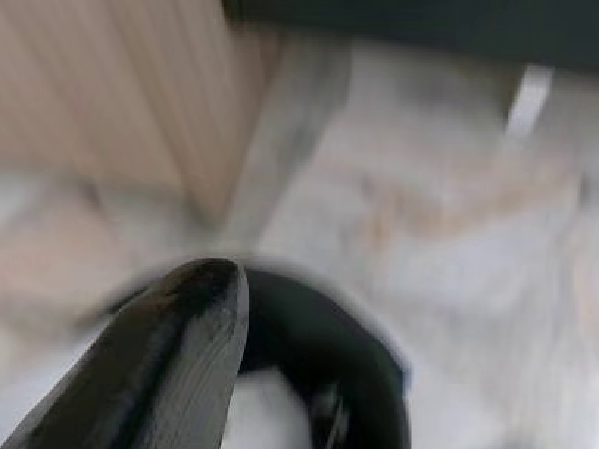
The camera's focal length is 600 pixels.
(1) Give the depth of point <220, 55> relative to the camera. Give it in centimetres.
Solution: Around 67.5 cm.
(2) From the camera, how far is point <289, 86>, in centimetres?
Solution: Around 88.7 cm.
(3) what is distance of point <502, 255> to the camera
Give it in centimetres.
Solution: Around 77.6 cm.
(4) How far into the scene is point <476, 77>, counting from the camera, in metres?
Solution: Around 0.874 m.
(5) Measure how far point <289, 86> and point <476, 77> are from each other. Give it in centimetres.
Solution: Around 27.9 cm.
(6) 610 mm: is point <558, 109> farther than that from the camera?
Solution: Yep.
